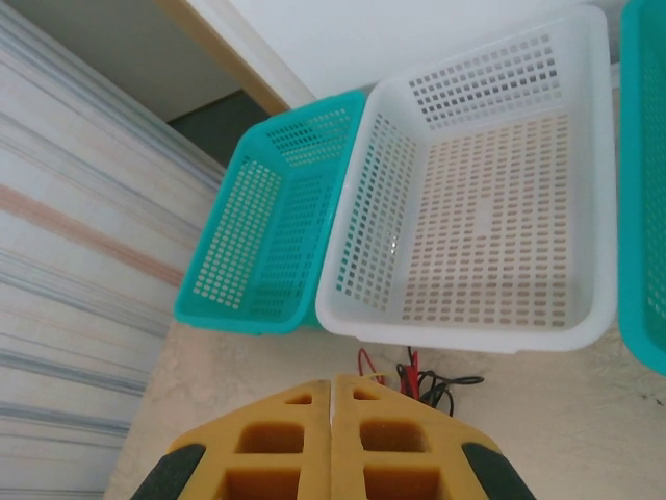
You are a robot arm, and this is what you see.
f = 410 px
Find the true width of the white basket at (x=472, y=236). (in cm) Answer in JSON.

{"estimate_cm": 26.8}

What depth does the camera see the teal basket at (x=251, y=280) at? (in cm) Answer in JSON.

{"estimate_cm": 67.3}

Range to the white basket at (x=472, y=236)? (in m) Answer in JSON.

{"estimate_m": 0.468}

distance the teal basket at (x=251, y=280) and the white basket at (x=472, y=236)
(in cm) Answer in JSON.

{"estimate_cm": 36.3}

